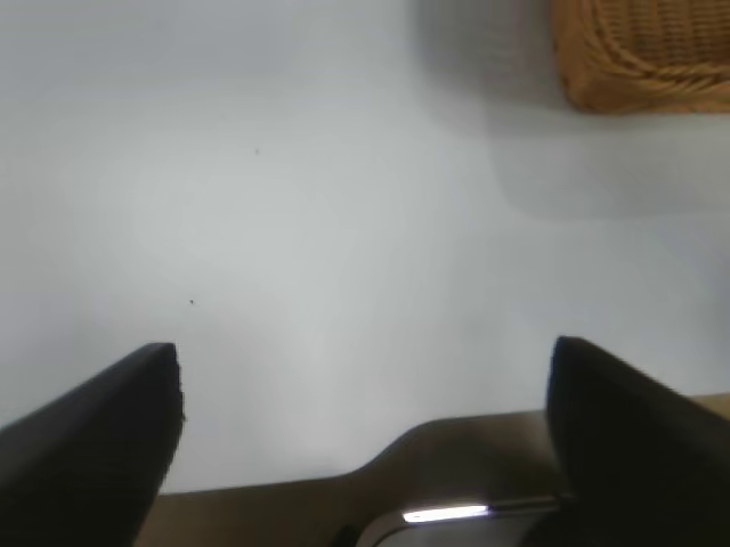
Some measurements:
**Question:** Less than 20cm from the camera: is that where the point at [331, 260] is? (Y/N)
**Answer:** N

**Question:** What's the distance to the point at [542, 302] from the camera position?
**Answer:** 34.4cm

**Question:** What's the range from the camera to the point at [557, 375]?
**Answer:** 12.0cm

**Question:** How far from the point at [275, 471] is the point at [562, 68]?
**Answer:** 27.9cm

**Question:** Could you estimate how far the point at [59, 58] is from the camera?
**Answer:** 34.5cm

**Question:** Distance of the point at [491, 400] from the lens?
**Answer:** 32.7cm

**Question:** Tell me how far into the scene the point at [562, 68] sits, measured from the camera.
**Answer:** 35.0cm

